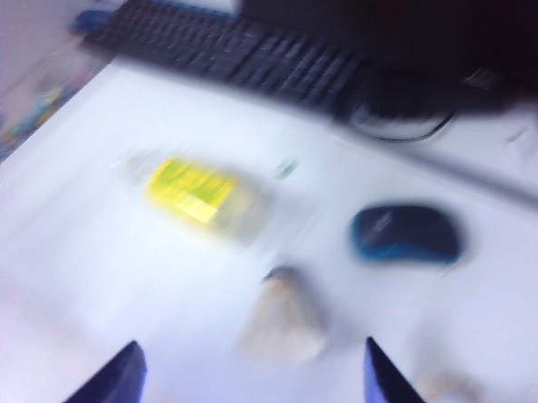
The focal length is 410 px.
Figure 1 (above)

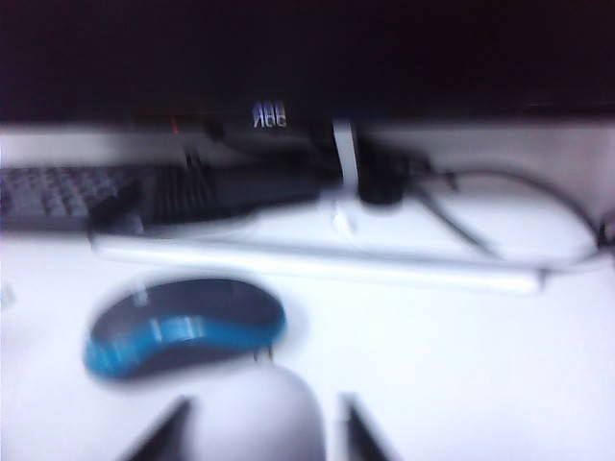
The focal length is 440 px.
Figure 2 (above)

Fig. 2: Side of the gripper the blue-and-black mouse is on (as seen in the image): left
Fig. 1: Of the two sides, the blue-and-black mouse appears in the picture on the right.
